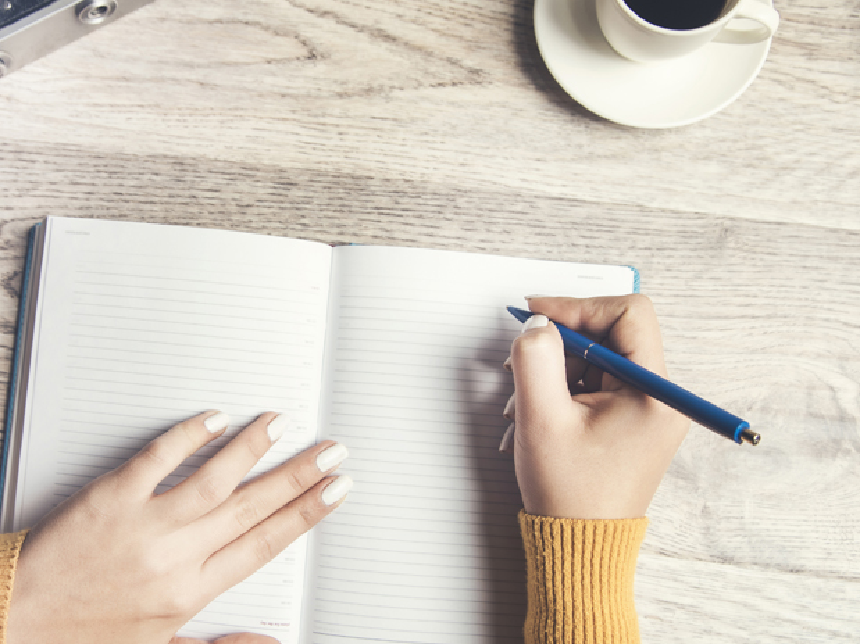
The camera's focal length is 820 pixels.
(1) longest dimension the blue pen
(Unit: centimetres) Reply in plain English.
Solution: Measured along its longest side, the blue pen is about 13.2 cm.
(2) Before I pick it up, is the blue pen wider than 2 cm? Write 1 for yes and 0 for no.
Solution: 0
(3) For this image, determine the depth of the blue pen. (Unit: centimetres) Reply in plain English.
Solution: The distance between the lens and the blue pen is 38.0 cm.
